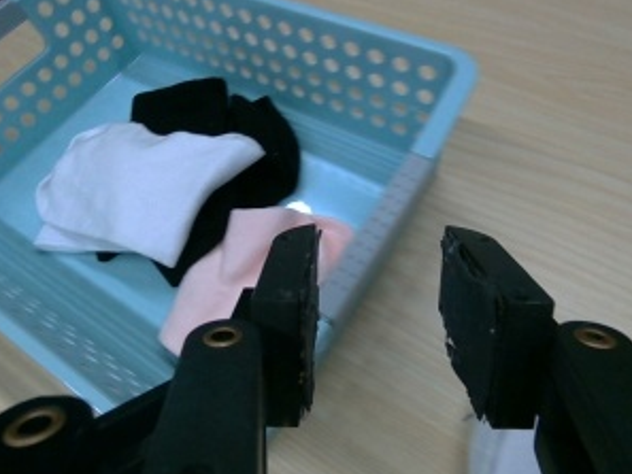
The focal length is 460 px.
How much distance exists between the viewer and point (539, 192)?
0.27 m

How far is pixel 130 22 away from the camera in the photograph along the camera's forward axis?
1.158ft

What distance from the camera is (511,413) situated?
0.08 meters

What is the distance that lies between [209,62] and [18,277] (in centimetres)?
18.9

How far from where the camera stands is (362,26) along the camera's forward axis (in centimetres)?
23.6

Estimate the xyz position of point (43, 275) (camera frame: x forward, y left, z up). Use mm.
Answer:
(289, 165, -23)

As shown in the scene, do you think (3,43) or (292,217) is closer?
(292,217)

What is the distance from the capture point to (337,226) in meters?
0.26

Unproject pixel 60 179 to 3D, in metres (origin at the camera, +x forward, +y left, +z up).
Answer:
(0.296, 0.159, 0.036)

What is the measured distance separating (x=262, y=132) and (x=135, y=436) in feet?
0.77

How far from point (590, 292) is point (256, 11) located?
24.1cm

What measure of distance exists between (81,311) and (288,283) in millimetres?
237

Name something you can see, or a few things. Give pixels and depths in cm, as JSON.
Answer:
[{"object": "black sock", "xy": [209, 111], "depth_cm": 30.9}, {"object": "pink sock", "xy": [230, 266], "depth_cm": 24.6}, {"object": "white sock", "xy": [139, 188], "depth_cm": 26.3}]

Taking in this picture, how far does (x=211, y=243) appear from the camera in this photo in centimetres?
25.9

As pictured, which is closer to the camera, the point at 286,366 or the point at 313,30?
the point at 286,366

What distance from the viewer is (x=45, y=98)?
337mm

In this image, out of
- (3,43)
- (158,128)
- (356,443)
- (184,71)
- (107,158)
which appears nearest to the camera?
(356,443)

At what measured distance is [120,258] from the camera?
28.7cm
